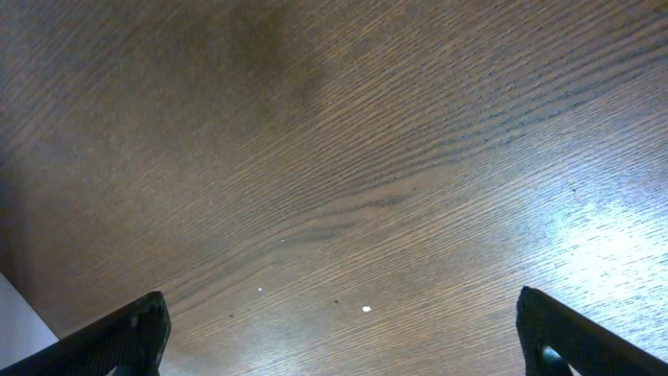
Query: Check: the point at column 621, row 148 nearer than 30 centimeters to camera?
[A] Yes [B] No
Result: A
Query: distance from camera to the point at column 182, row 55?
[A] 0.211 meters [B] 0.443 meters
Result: A
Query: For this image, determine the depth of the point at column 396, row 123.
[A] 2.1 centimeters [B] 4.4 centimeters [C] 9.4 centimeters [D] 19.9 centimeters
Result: D
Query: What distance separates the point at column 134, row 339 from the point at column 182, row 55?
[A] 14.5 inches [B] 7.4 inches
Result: B
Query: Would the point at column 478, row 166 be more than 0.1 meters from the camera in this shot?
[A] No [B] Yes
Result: B
